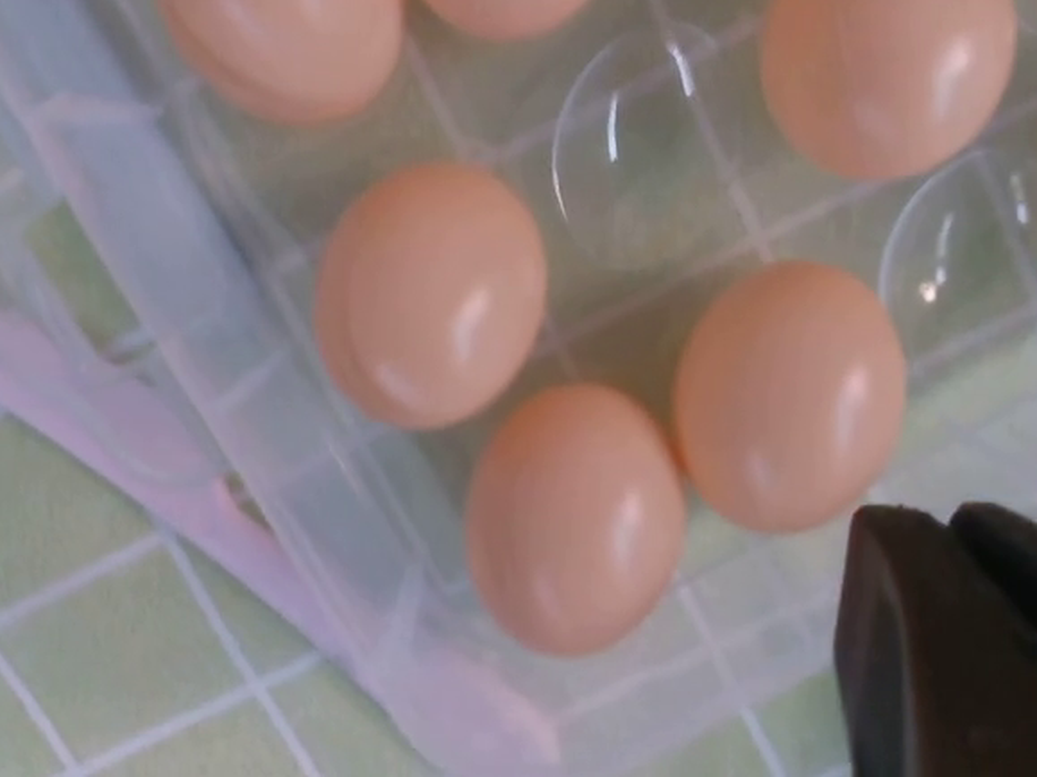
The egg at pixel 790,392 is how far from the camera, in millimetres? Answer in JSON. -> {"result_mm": 185}
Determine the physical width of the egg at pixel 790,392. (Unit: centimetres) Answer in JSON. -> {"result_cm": 4}
